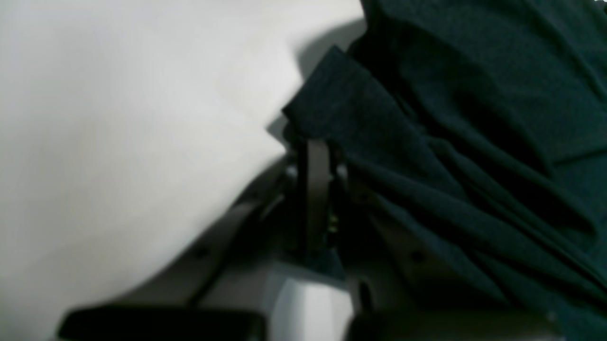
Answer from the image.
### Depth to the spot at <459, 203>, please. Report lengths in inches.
Around 5.5 inches

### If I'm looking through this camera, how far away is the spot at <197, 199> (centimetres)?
Around 10.7 centimetres

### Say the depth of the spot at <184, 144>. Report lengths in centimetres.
Around 10.8 centimetres

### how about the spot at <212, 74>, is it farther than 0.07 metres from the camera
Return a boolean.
True

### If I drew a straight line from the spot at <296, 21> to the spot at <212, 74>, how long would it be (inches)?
Around 2.0 inches

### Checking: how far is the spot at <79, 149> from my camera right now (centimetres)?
Around 9.8 centimetres

